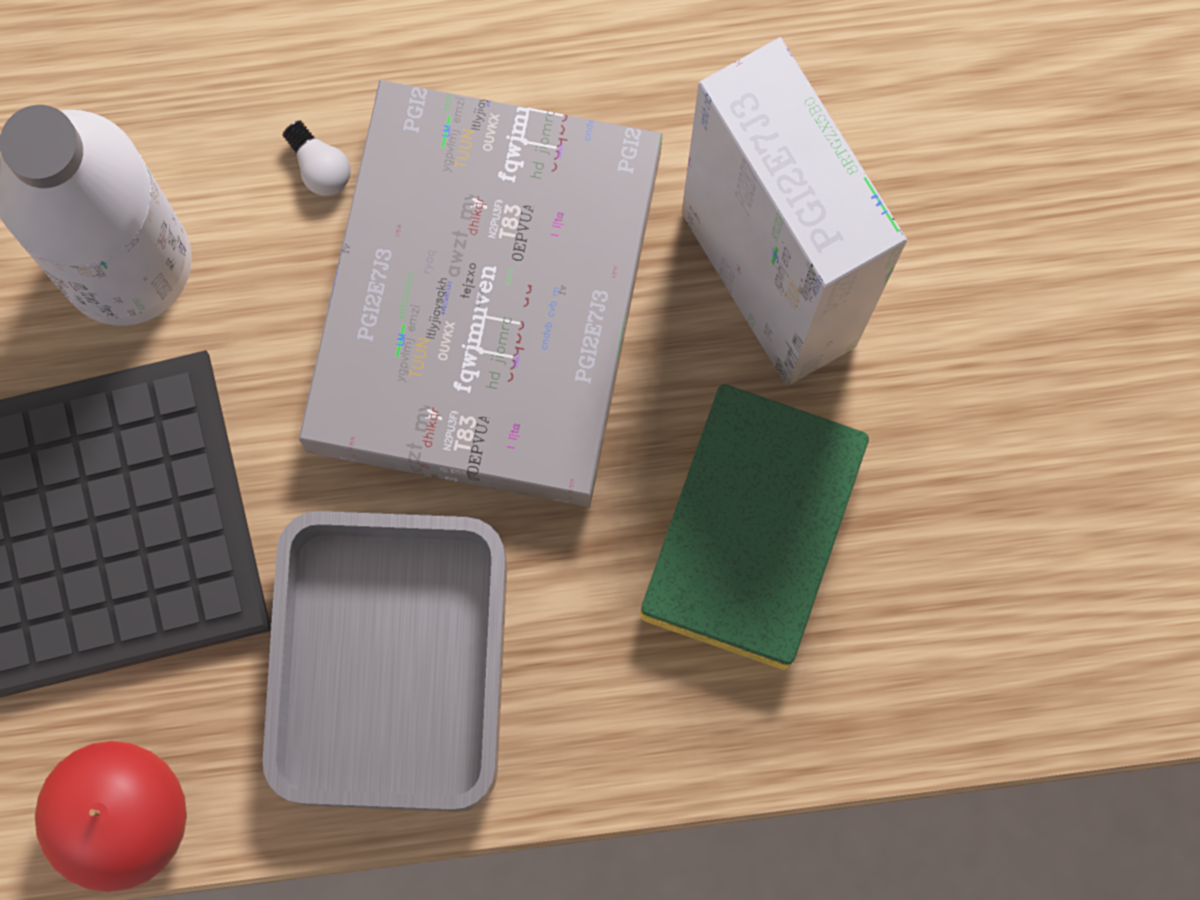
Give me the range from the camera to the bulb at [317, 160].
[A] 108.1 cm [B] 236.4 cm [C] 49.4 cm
[A] 108.1 cm
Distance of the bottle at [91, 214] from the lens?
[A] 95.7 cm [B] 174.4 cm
[A] 95.7 cm
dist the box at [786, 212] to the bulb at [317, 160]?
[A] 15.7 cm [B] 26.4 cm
[B] 26.4 cm
